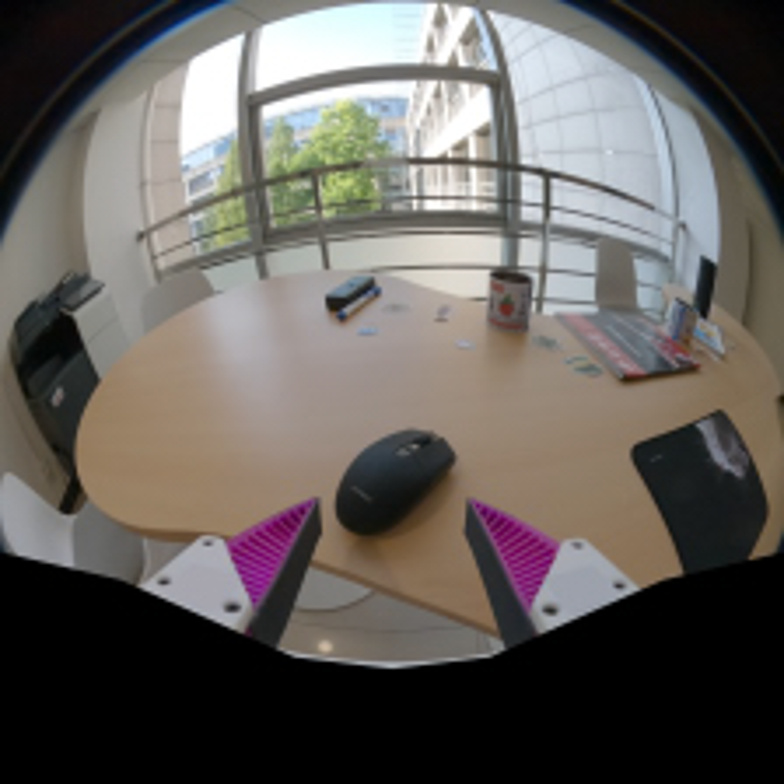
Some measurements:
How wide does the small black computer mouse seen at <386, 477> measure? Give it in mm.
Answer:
56
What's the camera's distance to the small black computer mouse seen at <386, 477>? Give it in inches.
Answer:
8.4
